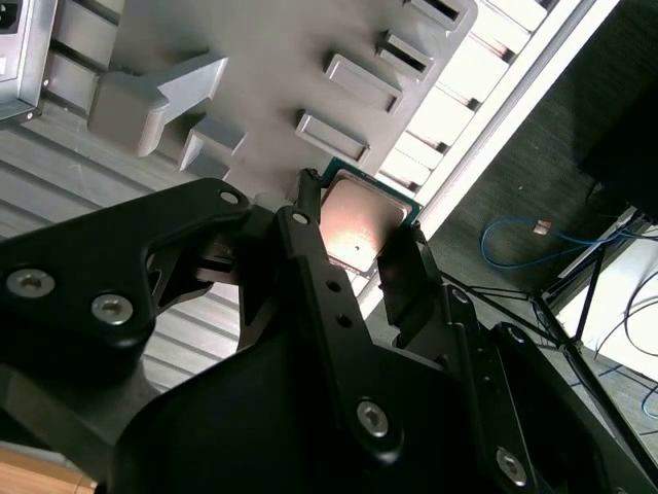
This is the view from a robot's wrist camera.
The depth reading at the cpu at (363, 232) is 150 mm.
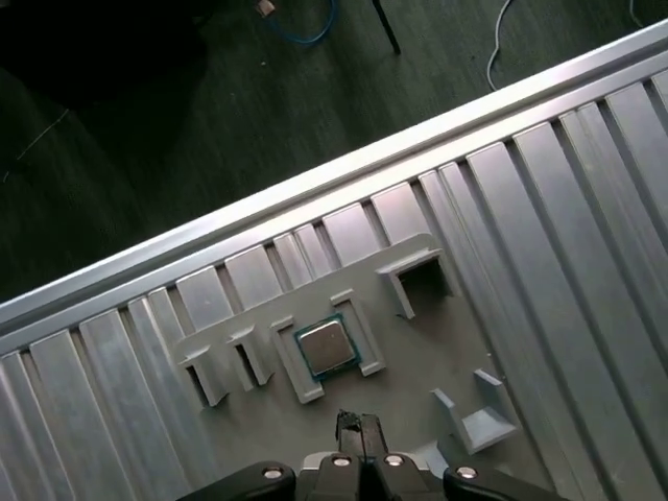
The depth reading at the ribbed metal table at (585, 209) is 312 mm.
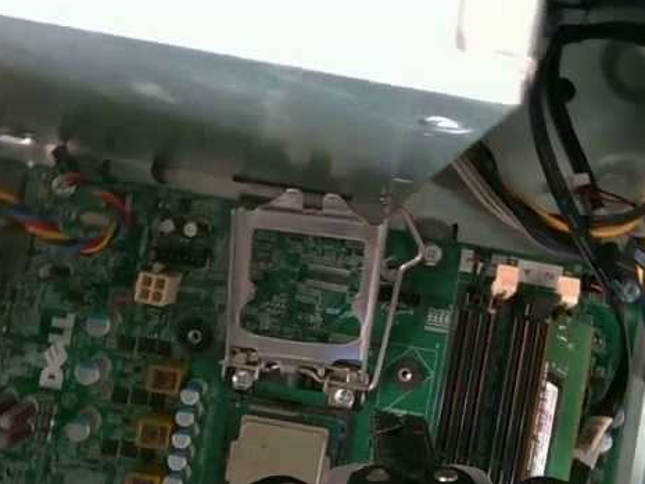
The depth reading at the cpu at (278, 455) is 190 mm.
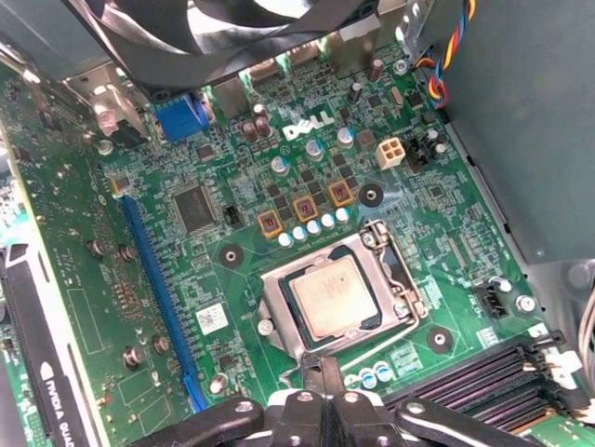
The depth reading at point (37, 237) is 108 mm.
